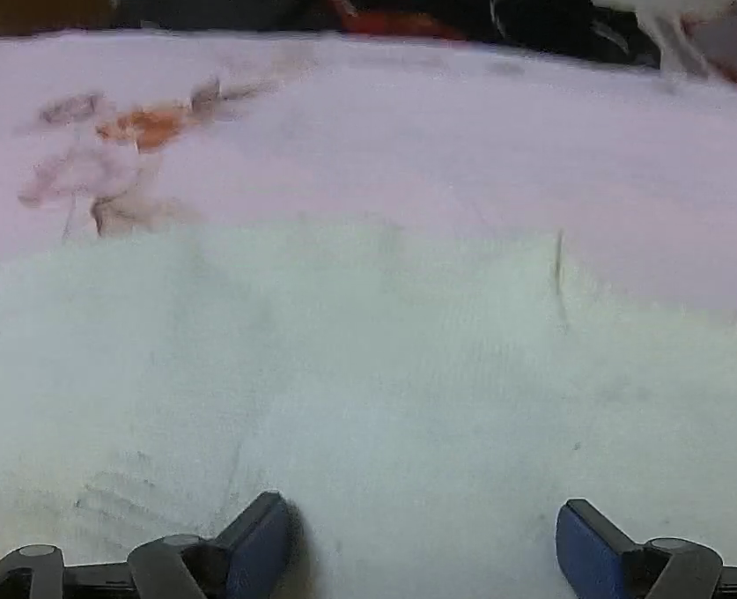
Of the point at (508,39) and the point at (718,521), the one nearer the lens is the point at (718,521).
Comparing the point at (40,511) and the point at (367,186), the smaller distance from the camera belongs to the point at (40,511).
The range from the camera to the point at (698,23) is one hundred forty-seven centimetres.
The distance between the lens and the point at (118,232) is twenty-five centimetres.
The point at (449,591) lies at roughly fourteen centimetres from the camera.
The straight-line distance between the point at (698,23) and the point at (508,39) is eighty centimetres.
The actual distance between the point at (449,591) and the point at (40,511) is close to eleven centimetres.
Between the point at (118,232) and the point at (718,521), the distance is twenty-three centimetres.
